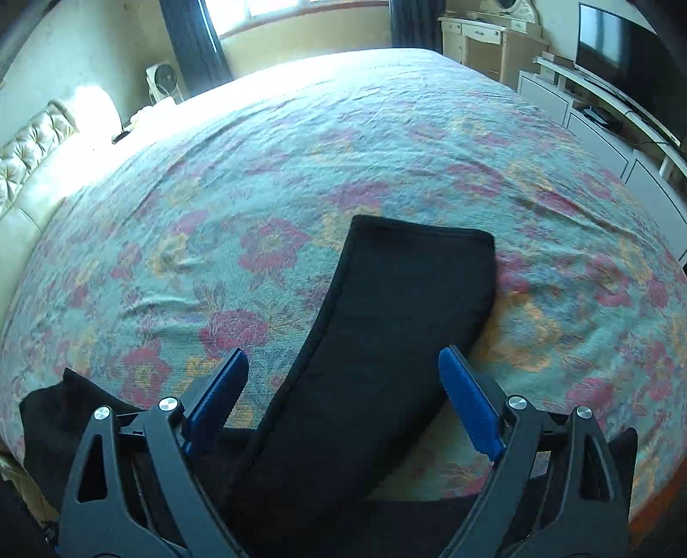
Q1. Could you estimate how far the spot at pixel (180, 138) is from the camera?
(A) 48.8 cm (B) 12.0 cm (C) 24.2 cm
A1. (A)

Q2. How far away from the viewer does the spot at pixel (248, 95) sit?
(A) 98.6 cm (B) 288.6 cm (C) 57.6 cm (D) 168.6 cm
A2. (C)

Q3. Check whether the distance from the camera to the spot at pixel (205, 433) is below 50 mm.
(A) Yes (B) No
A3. (B)

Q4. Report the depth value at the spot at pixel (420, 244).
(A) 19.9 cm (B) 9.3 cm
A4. (A)

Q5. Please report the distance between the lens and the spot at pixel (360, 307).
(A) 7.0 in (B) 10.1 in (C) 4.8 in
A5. (A)

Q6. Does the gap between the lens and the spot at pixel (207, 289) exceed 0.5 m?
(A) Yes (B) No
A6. (B)

